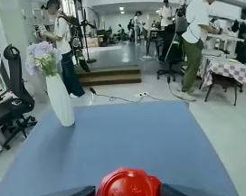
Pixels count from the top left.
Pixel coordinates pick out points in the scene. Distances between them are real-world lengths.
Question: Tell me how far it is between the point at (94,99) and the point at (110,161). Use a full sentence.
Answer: The actual distance between the point at (94,99) and the point at (110,161) is close to 2.07m.

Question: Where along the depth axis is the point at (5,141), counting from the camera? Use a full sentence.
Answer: In this image, the depth of the point at (5,141) is roughly 1.43m.

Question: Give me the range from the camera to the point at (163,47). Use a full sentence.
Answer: The camera is separated from the point at (163,47) by 3.01m.

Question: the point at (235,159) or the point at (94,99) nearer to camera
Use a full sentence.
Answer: When the point at (235,159) and the point at (94,99) are compared by distance to the camera, the closer is the point at (235,159).

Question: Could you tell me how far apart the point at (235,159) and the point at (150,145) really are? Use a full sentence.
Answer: The point at (235,159) and the point at (150,145) sit about 1.38m from each other.

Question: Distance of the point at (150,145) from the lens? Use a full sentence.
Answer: Looking through the camera, the point at (150,145) is about 0.41m away.

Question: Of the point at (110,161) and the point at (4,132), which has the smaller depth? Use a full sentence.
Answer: The point at (110,161) and the point at (4,132) differ in depth, and the closer of them is the point at (110,161).

